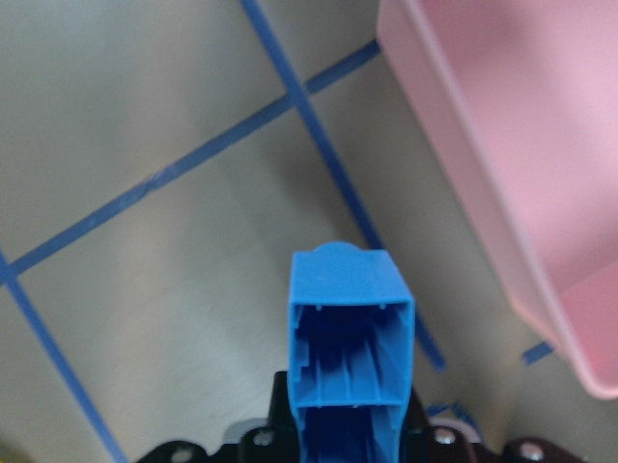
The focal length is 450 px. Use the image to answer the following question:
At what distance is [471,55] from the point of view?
297mm

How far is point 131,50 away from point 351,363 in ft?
0.888

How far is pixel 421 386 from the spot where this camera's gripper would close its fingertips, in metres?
0.188

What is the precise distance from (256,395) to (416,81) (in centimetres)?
24.3

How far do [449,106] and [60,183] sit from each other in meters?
0.262

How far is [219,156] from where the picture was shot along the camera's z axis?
310 mm

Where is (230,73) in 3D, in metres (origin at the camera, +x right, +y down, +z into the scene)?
(-0.055, -0.108, 0.303)

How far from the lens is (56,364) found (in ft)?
1.079

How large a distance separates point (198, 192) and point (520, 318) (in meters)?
0.246

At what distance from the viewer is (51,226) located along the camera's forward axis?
317 millimetres

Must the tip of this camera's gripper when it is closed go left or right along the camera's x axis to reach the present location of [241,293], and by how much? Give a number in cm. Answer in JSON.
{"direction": "left", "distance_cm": 6.2}

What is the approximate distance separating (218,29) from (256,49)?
28 millimetres

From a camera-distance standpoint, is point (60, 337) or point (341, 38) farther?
point (60, 337)

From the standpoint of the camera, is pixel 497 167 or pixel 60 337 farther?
pixel 60 337

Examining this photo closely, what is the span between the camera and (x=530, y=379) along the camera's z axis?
1.069 ft

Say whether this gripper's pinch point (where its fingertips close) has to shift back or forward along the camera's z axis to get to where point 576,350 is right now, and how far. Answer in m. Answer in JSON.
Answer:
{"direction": "forward", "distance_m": 0.053}

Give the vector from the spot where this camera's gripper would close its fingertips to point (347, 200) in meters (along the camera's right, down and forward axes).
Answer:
(0.012, -0.081, 0.151)

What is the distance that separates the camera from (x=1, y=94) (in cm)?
30.6

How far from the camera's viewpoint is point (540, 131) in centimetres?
30.2

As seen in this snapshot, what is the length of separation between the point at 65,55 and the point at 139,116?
0.064 m

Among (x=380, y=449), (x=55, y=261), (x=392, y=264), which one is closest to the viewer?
(x=380, y=449)

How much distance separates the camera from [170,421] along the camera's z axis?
333mm

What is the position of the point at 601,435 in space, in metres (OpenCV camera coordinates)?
(0.215, 0.150, 0.330)

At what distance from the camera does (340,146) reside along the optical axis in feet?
1.008

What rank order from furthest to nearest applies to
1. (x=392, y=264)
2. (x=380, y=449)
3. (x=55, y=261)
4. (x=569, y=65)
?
(x=55, y=261) > (x=569, y=65) > (x=392, y=264) > (x=380, y=449)

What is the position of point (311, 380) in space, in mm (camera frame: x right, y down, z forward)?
(0, 41, 124)

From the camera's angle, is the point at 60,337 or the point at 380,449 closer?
the point at 380,449
